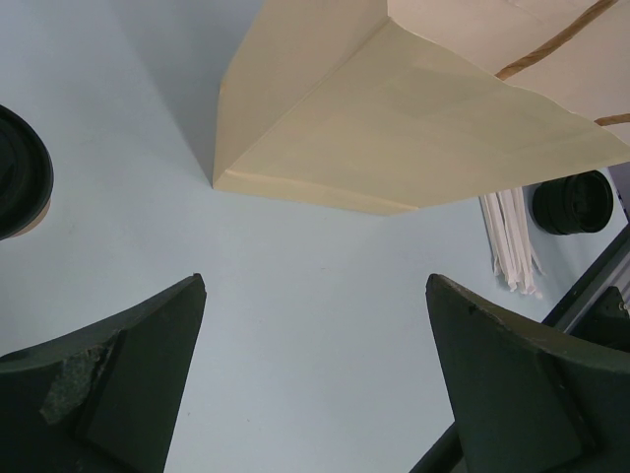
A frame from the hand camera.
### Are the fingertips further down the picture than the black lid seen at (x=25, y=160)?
Yes.

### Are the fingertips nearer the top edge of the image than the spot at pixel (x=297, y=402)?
Yes.

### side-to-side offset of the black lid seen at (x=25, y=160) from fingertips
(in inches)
The lateral move that lines the hand up with the black lid seen at (x=25, y=160) is 6.7in to the left.

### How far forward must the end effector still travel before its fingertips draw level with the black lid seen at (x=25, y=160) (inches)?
Depth-wise, along the approach, the black lid seen at (x=25, y=160) lies in front of the fingers by 3.7in.

